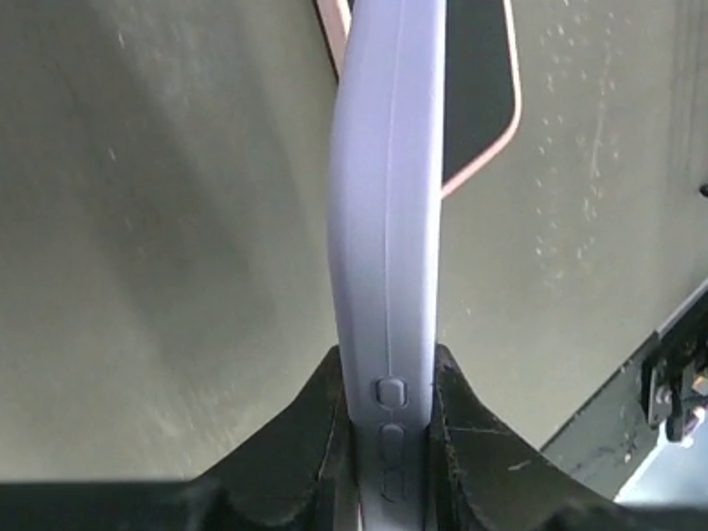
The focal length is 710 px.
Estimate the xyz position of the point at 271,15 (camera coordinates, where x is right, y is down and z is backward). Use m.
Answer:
(-0.023, -0.070, -0.199)

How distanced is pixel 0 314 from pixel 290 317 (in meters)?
0.092

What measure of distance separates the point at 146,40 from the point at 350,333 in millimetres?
122

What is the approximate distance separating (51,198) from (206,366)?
72mm

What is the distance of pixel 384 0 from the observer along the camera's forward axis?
0.085 metres

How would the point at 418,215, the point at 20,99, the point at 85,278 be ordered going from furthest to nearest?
the point at 85,278 → the point at 20,99 → the point at 418,215

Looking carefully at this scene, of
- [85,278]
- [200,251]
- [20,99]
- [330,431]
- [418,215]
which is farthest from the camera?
[200,251]

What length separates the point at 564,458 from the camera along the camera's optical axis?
1.411 feet

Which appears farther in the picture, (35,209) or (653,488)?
(653,488)

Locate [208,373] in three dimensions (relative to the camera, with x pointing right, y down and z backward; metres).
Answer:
(-0.045, 0.034, -0.221)

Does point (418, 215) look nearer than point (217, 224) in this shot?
Yes

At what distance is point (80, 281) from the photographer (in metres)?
0.183

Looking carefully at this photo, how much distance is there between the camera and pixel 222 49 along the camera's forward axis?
0.192 meters

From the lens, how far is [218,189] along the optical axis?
8.04 inches

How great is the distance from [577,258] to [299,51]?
0.717 feet

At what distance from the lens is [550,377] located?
0.389 meters

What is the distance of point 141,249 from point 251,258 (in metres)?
0.037

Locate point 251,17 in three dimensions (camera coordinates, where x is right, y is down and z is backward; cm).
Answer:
(-2.8, -6.8, -19.5)

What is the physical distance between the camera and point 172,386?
0.212 meters

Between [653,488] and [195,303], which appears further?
[653,488]

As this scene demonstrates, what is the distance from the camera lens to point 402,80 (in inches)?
2.97

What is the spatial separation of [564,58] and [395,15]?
0.250 meters

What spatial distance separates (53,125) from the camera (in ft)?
0.549
